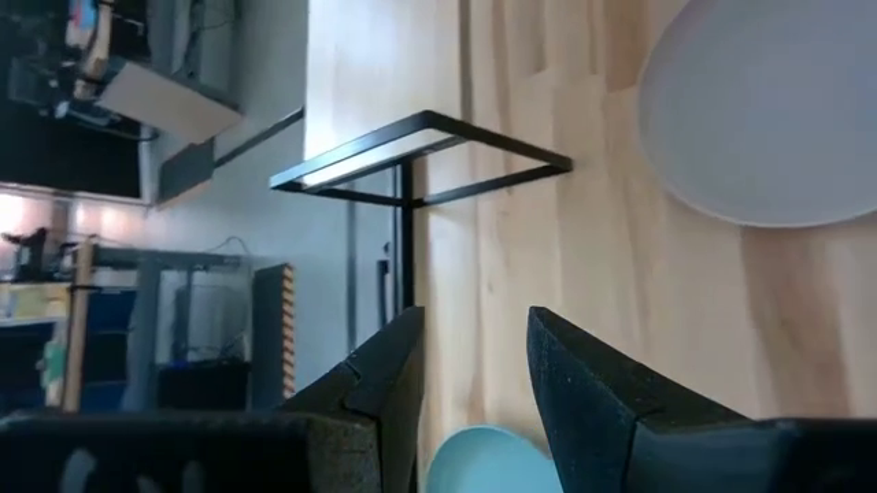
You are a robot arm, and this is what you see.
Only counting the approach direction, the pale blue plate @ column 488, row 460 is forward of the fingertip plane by 9.1 inches.
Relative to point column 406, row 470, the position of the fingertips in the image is higher.
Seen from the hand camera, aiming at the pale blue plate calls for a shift down.
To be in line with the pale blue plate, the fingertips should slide 1.3 inches right.
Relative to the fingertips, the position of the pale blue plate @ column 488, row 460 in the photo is lower.
